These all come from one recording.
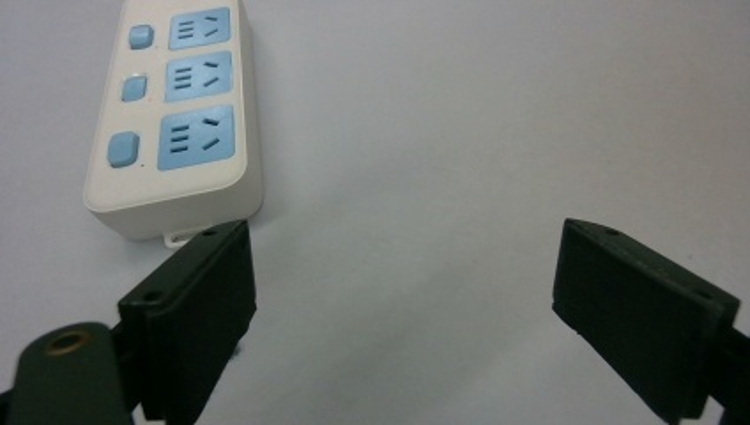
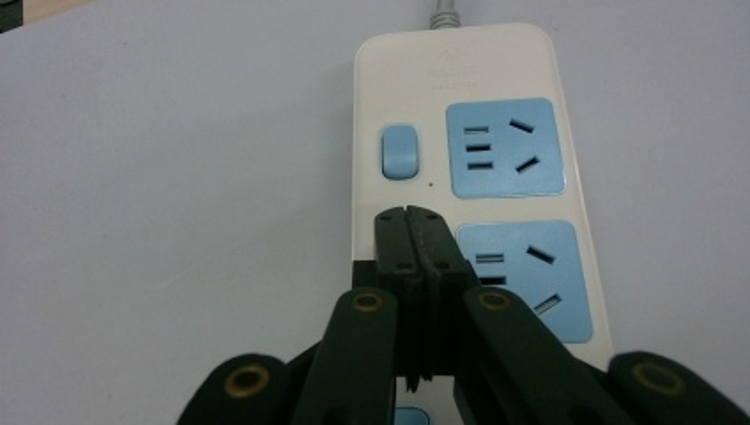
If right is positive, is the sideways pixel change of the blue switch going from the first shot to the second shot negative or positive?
positive
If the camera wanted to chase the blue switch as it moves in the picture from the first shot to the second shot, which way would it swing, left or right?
right
